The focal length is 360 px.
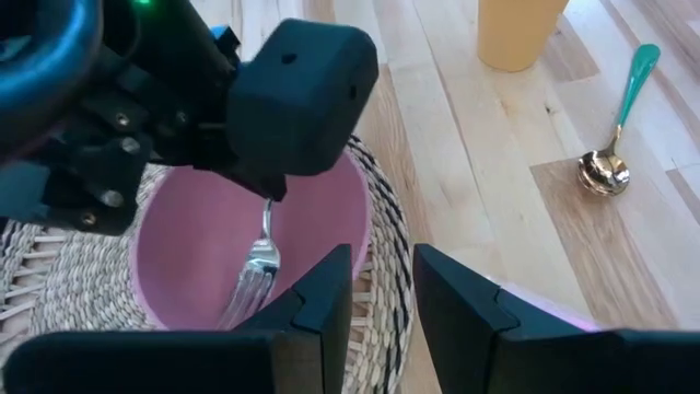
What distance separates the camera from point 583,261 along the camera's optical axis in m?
0.240

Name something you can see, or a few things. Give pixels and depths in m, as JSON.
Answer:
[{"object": "silver fork", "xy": [253, 271], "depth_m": 0.260}, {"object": "bowl", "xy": [186, 264], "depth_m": 0.250}]

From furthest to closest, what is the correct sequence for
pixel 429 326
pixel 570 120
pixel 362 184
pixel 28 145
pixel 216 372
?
pixel 570 120
pixel 362 184
pixel 28 145
pixel 429 326
pixel 216 372

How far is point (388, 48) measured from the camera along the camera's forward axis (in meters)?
0.362

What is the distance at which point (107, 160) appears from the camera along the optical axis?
0.135 metres

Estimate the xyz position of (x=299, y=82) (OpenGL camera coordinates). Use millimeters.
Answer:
(-20, 44, -133)

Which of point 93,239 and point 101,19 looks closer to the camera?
point 101,19

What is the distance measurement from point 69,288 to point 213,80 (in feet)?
0.842

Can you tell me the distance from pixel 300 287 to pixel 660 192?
0.293 meters

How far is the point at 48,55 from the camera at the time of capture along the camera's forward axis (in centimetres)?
10.9

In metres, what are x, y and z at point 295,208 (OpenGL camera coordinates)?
(-0.044, -0.006, -0.277)

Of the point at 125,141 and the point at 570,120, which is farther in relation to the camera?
the point at 570,120

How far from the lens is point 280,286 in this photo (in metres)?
0.261

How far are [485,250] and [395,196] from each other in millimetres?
78

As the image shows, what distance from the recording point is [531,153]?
0.282m

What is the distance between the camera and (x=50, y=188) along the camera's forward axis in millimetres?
122

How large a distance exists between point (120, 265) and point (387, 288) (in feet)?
0.748

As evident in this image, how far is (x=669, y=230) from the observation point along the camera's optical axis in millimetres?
239
